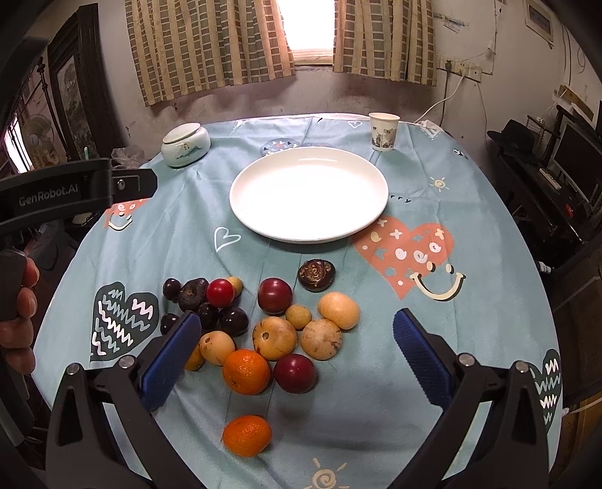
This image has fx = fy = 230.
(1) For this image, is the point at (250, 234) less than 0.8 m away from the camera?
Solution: yes
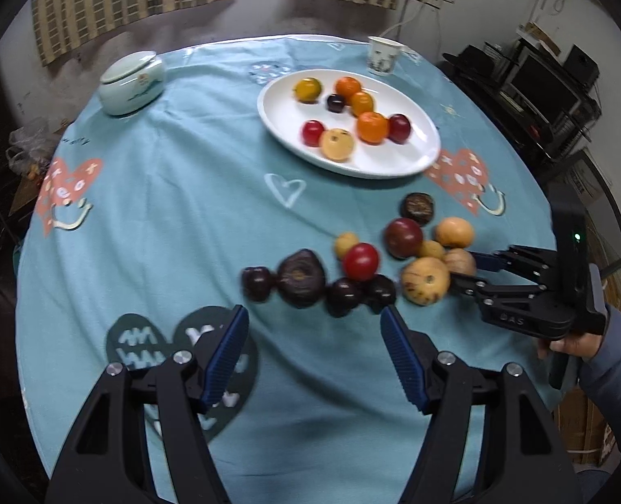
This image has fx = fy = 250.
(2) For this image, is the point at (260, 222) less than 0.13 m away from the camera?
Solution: no
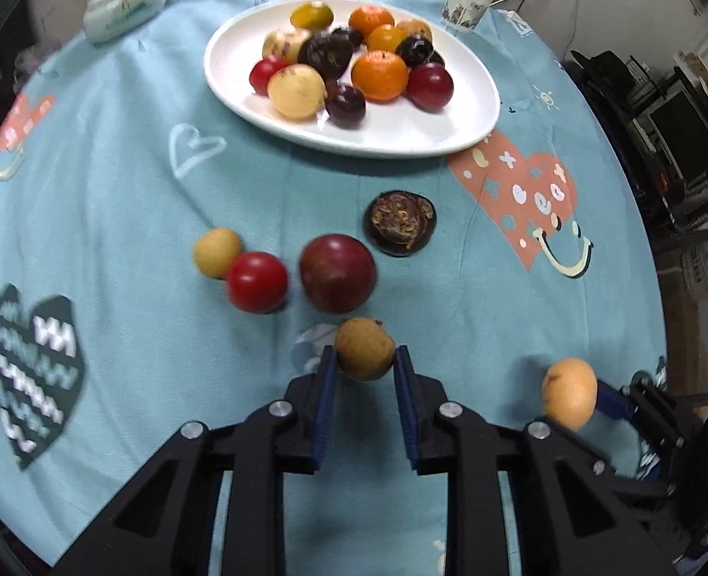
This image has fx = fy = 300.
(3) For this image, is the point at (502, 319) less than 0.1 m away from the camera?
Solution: no
